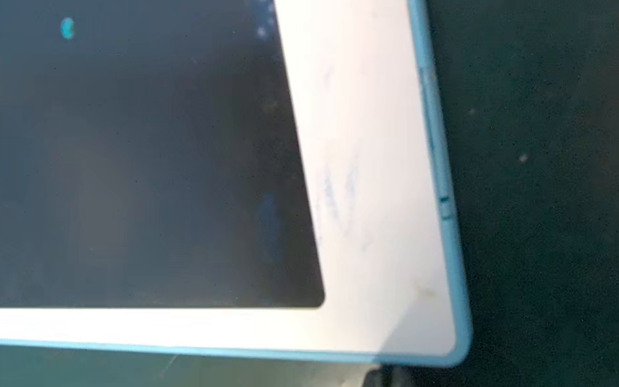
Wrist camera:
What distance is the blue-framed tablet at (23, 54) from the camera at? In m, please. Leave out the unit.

0.132

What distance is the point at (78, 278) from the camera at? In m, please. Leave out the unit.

0.142

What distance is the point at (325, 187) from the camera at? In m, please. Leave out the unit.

0.098

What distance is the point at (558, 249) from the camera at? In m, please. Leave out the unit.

0.079

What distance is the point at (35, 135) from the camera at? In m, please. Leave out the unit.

0.137

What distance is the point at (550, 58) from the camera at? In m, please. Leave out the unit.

0.073

